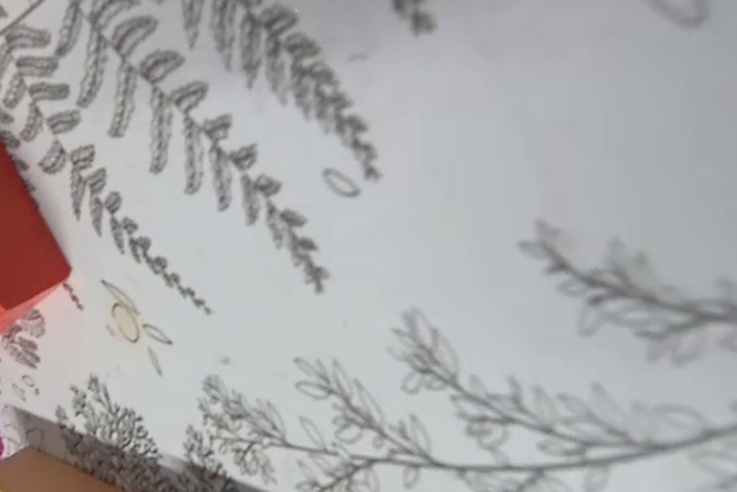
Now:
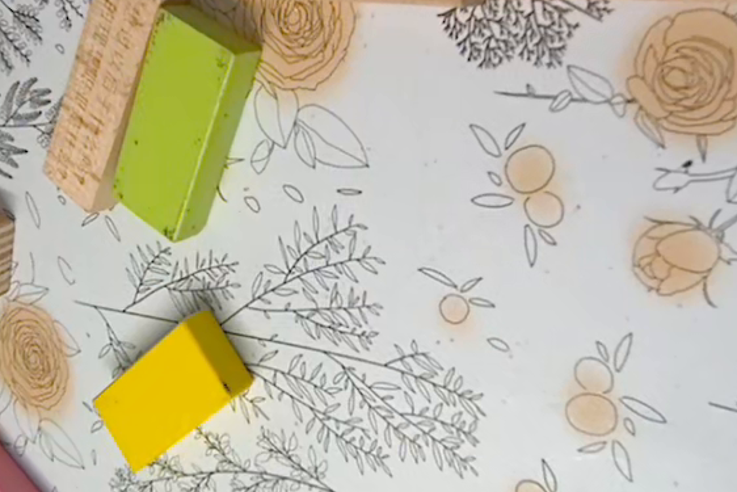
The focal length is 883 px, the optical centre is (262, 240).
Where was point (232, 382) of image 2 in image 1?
out of view
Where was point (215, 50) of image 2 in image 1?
out of view
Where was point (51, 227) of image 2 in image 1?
out of view
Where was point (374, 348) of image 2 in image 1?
out of view
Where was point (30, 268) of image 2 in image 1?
out of view
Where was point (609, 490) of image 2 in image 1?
out of view
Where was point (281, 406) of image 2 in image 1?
out of view
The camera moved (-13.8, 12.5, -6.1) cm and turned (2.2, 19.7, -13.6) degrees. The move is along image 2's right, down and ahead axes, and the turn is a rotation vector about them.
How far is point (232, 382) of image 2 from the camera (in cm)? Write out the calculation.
Match in image 1: out of view, so can't triangulate
Estimated depth ≈ 28.1 cm
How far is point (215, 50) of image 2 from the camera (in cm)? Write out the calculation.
Match in image 1: out of view, so can't triangulate
Estimated depth ≈ 25.1 cm
